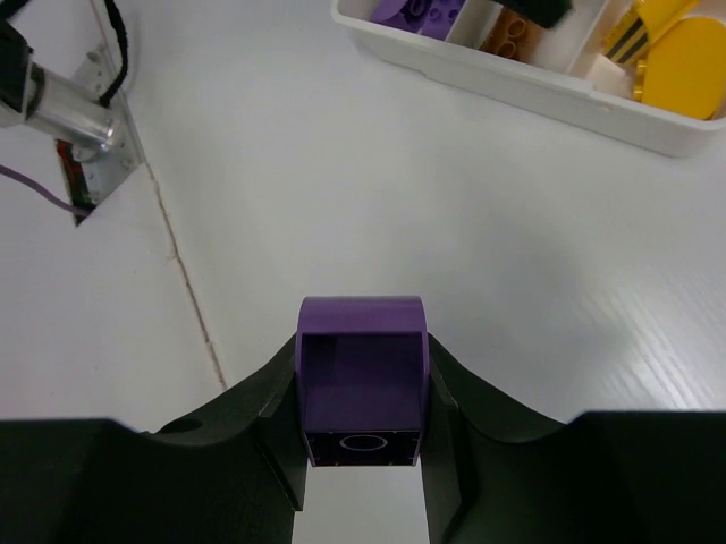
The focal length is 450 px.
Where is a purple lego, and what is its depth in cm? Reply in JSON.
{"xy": [361, 348], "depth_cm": 11.4}
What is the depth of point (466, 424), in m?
0.073
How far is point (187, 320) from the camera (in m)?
0.425
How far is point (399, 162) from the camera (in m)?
0.350
